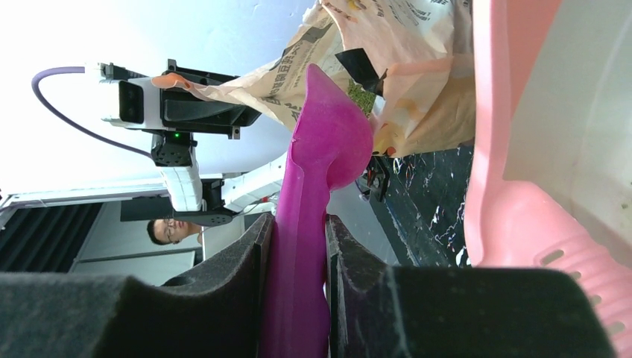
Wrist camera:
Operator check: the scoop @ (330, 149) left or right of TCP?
Right.
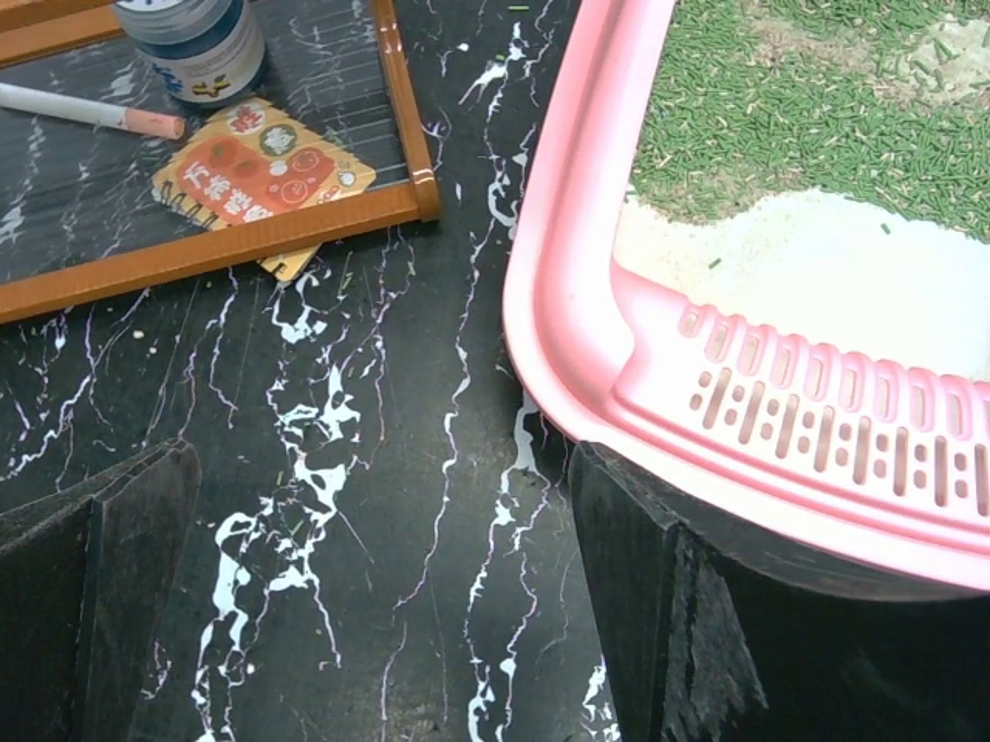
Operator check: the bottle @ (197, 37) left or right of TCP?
Left.
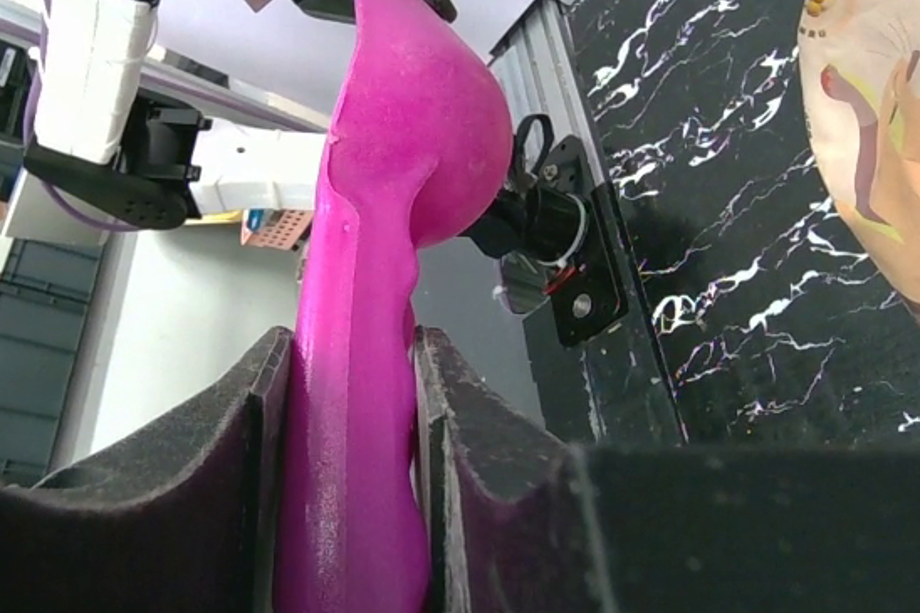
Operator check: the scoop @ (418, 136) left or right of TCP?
Right.
